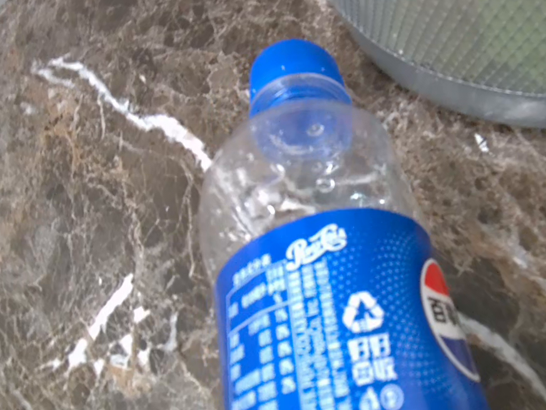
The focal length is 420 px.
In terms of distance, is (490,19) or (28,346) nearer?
(490,19)

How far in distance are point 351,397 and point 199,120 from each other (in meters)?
0.155

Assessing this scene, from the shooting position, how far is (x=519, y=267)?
0.358ft

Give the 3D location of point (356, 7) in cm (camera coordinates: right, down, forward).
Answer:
(2.8, -5.8, 14.0)

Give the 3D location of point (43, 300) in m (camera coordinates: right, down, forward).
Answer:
(-0.090, 0.039, 0.203)

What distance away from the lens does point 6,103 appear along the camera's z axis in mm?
278

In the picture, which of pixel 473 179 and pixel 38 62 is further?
pixel 38 62

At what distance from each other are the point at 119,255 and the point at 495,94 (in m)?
0.154

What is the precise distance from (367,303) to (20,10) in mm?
308

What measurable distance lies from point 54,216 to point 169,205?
62 mm

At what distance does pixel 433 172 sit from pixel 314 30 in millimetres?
86

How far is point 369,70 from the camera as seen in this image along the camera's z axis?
167 mm

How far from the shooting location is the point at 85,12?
0.277 metres

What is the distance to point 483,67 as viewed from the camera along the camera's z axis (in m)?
0.111

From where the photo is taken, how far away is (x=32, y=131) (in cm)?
25.6

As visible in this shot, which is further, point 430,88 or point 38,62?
point 38,62

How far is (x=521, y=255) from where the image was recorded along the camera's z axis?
4.33 inches

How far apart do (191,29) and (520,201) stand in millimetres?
173

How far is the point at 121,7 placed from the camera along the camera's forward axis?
0.264 meters

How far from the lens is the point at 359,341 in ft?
0.229

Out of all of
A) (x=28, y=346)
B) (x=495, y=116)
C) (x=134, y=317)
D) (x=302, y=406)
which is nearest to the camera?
(x=302, y=406)

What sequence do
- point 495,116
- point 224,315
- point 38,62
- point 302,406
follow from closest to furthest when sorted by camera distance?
1. point 302,406
2. point 224,315
3. point 495,116
4. point 38,62

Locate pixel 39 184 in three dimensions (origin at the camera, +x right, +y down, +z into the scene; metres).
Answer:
(-0.103, -0.006, 0.236)
